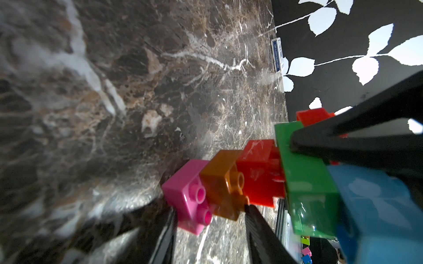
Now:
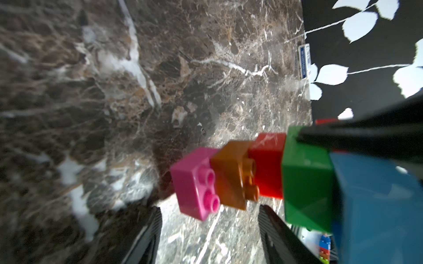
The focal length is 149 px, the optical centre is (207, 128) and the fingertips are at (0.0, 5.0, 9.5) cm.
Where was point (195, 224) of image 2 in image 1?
[182, 246]
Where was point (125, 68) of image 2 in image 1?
[65, 64]
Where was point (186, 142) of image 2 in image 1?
[163, 153]
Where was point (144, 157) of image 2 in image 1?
[107, 182]
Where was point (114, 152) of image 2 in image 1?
[57, 184]
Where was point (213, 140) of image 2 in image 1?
[195, 145]
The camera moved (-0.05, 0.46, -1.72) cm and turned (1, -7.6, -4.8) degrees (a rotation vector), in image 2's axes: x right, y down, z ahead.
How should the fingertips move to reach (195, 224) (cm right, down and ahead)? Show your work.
In image 1: (182, 246)
Lens distortion: small
With the camera's turn undone = (182, 246) rotated by (-1, 7.6, 4.8) degrees = (192, 246)
Shift in y = 246 - 224 = 22 px
Pixels from centre = 246 - 128 = 118 px
Depth = (focal length * move down - pixels from centre * move ahead) / shift = (149 * 0.46 - 118 * (-1.72)) / 22 = (68.54 - (-202.96)) / 22 = 271.5 / 22 = 12.3 cm
Right of the camera: about -1.0 cm
Down from the camera: about 7.5 cm
Offset = (right, down, depth) - fingertips = (-1.0, 7.5, 12.3) - (0.0, 5.0, 9.5) = (-1.0, 2.5, 2.8) cm
Between the fingers? no
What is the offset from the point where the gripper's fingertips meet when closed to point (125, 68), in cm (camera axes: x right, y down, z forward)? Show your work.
In image 1: (65, 64)
Lens distortion: small
With the camera's turn undone = (65, 64) rotated by (-1, 7.6, 4.8) degrees = (104, 64)
Shift in x = 104 - 125 = -21 px
Pixels from centre = 104 - 207 = -103 px
Depth = (focal length * move right - pixels from centre * move ahead) / shift = (149 * (-0.05) - (-103) * (-1.72)) / (-21) = (-7.45 - 177.16) / (-21) = -184.61 / (-21) = 8.8 cm
Right of the camera: about -4.9 cm
Down from the camera: about -3.3 cm
Offset = (right, down, depth) - fingertips = (-4.9, -3.3, 8.8) - (0.0, 5.0, 9.5) = (-4.9, -8.3, -0.7) cm
Between the fingers? no
